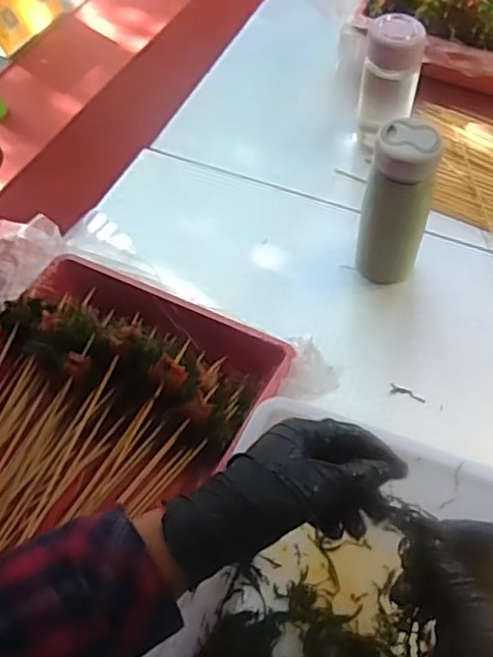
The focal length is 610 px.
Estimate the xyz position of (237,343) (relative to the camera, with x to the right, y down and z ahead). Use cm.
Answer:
(-0.7, 1.7, 57.2)

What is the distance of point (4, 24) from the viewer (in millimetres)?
1340

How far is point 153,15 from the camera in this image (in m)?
1.455

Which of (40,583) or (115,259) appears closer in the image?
(40,583)

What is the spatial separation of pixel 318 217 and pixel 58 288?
0.306 m

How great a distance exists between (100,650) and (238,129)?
677 millimetres

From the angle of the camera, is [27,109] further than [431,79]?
Yes

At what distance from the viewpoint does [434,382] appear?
59.6 cm

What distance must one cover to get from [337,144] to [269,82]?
14.5 centimetres

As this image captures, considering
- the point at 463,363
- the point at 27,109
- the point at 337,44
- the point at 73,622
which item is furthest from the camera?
the point at 27,109

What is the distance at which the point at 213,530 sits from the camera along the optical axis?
0.303m

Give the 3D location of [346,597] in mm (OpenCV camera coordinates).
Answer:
(82, 222, 469)

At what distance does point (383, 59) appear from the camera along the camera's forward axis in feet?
2.331

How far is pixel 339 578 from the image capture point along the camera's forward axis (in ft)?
1.576

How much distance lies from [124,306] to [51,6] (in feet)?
3.550

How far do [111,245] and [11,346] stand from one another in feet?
0.484

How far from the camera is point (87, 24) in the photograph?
1409 millimetres

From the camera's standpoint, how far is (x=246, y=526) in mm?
311

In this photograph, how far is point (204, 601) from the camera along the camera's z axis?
439 mm

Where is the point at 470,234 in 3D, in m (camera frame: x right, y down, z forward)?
(0.255, -0.103, 0.690)

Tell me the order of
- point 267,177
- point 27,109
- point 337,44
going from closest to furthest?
point 267,177
point 337,44
point 27,109

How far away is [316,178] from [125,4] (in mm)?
916
